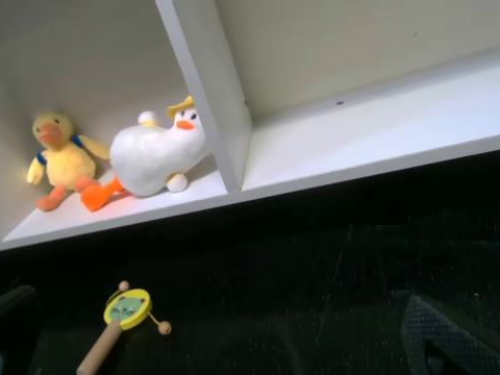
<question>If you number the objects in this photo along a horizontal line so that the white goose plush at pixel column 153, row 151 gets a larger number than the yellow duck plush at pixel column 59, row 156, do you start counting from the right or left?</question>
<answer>left</answer>
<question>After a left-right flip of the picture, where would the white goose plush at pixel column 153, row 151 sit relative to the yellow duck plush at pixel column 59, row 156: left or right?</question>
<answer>left</answer>
